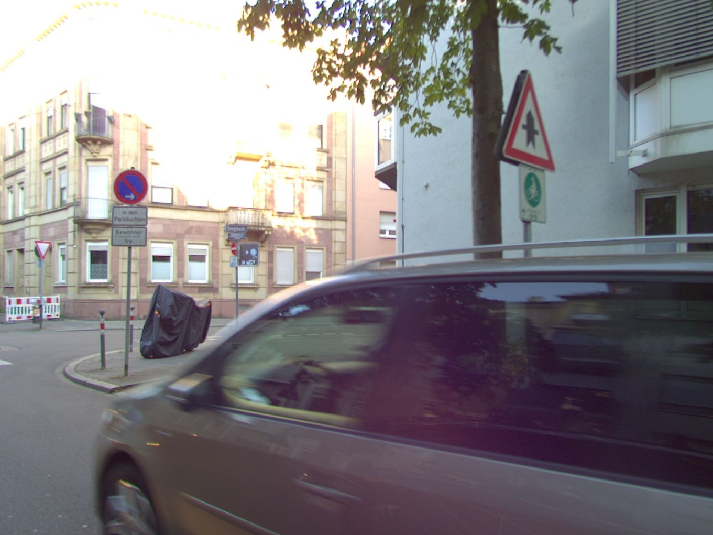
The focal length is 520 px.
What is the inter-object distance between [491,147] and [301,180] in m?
23.1

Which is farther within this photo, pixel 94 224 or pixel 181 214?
pixel 181 214

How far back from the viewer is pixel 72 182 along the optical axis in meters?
22.7

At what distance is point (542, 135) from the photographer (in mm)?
4342

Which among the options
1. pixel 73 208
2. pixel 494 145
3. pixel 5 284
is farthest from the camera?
pixel 5 284

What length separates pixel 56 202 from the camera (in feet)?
79.5

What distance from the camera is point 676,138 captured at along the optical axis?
26.2ft

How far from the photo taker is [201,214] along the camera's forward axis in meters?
24.6

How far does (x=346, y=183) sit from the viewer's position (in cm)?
2855

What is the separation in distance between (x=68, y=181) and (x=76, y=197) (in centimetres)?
101

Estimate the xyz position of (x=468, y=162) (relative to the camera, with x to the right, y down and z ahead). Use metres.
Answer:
(2.31, -2.13, 11.24)

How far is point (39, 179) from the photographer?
25.6 metres

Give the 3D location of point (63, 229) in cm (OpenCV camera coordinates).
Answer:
(-1377, -174, 2361)

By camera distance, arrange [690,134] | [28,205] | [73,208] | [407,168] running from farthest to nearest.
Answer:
[28,205] → [73,208] → [407,168] → [690,134]

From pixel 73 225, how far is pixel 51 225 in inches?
113

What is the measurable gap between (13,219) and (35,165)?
417 cm

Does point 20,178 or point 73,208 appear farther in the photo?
point 20,178

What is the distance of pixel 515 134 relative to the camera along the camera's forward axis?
4.15 meters

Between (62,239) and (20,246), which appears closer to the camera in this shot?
(62,239)

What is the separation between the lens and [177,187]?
947 inches

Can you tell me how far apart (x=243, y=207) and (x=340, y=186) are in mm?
5524

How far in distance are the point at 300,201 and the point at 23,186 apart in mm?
14940

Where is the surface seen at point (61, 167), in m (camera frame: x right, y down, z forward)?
(-14.01, -4.62, 23.95)
